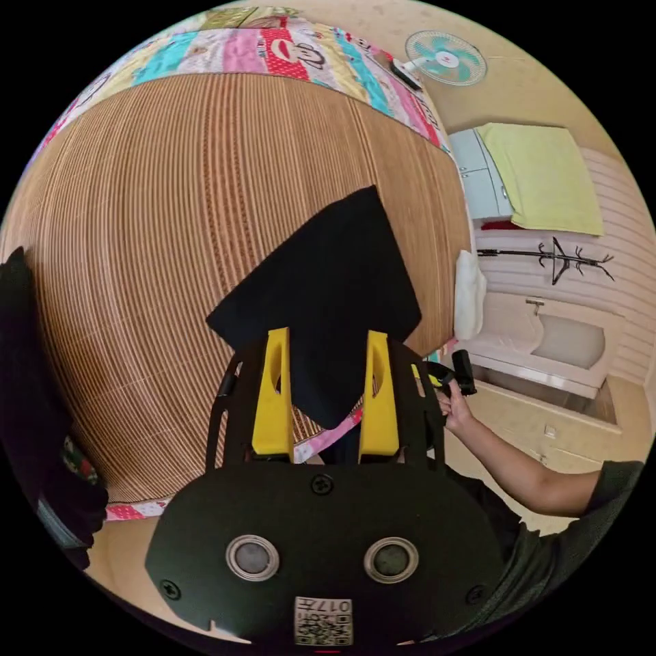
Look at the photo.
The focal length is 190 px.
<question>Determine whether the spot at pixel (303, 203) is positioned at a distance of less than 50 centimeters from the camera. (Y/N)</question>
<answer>Y</answer>
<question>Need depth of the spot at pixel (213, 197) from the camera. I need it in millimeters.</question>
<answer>192 millimeters</answer>
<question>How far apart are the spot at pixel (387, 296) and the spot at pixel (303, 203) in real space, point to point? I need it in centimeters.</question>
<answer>24.2 centimeters</answer>
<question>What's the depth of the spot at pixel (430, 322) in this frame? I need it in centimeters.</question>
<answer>55.1 centimeters</answer>
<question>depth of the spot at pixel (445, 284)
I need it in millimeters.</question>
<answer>572 millimeters</answer>
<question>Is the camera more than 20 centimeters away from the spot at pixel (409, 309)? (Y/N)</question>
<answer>Y</answer>
